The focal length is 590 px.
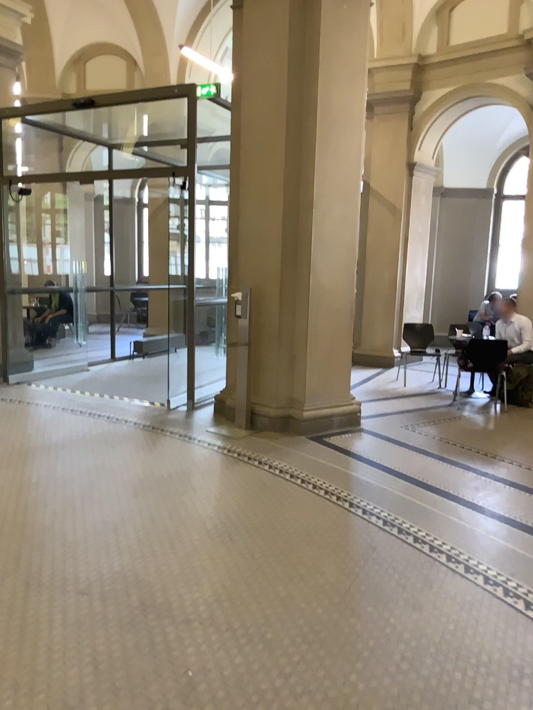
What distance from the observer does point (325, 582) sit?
9.47ft

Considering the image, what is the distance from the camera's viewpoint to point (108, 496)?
12.7ft

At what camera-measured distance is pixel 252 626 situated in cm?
251

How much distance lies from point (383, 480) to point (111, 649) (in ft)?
8.26

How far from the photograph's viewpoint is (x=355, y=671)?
2260 mm

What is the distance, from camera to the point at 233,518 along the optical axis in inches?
141

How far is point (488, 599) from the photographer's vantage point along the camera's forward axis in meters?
2.79

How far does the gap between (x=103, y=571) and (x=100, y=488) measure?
44.5 inches

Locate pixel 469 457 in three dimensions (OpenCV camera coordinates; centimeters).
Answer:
(167, 87, 490)

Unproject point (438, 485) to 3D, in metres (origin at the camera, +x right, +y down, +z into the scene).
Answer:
(1.24, 0.96, 4.28)

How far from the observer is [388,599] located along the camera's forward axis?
275 centimetres

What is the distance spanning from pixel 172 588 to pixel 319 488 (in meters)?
1.59

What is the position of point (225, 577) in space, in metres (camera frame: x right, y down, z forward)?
(-0.21, 1.10, 2.91)

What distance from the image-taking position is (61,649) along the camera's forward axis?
2344 mm

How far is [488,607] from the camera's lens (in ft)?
8.91
